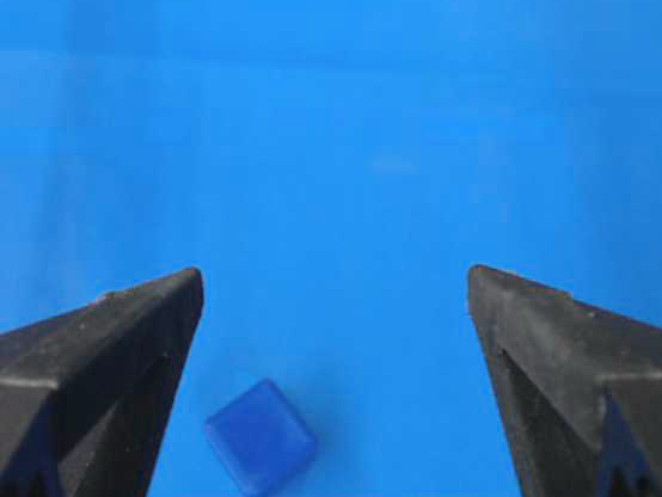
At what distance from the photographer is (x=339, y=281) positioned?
1.391 feet

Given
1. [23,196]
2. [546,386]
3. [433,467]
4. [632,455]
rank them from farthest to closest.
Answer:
1. [23,196]
2. [433,467]
3. [546,386]
4. [632,455]

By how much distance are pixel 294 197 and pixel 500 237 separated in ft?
0.389

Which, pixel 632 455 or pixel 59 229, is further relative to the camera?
pixel 59 229

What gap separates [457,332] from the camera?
0.416m

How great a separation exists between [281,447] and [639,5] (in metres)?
0.373

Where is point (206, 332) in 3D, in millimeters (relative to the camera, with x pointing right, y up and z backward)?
(-66, -44, -409)

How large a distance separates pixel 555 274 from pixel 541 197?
0.048 metres

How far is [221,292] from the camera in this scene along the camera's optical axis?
1.374ft

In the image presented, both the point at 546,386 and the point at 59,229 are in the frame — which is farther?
the point at 59,229

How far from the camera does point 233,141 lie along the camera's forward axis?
454 millimetres

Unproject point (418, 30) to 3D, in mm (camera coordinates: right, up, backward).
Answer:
(56, 138, -493)

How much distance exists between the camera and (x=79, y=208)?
17.03 inches

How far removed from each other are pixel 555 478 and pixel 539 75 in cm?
40.5

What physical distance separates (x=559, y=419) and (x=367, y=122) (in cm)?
35.6

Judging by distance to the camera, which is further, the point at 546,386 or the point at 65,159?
the point at 65,159

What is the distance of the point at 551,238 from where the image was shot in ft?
1.444

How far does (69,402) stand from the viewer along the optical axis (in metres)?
0.095

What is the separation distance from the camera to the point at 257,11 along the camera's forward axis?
49.2 cm

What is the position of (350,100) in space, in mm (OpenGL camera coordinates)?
(12, 89, -470)

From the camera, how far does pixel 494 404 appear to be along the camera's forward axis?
15.78 inches

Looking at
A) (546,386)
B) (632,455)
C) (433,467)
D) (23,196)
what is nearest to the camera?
(632,455)

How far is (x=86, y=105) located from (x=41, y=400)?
401mm
